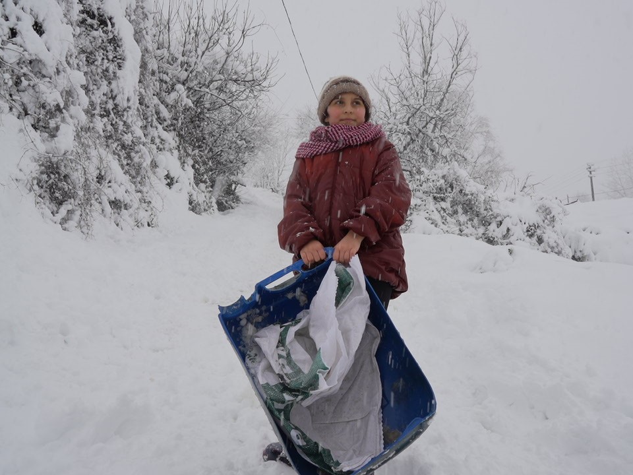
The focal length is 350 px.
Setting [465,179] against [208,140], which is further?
[208,140]

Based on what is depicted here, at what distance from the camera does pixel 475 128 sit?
753 inches

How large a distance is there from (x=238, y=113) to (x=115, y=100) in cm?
772

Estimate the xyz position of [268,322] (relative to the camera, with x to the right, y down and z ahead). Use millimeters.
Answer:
(-232, 417, 1766)

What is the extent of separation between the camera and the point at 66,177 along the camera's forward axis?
4693 mm

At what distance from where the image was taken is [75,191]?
4.81 m

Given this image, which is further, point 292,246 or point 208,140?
point 208,140

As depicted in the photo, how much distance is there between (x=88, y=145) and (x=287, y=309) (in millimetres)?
4974

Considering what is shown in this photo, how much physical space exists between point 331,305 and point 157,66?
10016 millimetres

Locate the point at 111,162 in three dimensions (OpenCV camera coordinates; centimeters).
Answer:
(-318, -117, 574)

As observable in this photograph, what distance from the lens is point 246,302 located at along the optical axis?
1.67 m

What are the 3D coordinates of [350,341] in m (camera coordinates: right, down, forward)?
(0.15, 0.45, 1.53)

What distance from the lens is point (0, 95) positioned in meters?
4.04

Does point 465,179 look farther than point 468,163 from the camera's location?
No

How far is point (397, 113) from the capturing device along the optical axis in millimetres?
14375

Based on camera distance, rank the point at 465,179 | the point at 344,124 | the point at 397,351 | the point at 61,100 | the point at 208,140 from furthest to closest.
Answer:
the point at 208,140 → the point at 465,179 → the point at 61,100 → the point at 344,124 → the point at 397,351

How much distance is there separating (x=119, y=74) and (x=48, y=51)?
1872 millimetres

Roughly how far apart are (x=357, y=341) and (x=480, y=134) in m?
21.1

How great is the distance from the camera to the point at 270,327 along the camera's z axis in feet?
5.55

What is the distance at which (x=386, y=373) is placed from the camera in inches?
67.6

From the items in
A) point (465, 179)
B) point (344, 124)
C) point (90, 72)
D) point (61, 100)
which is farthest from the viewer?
point (465, 179)

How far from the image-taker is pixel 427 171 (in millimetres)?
11599

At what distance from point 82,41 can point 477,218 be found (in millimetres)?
10050
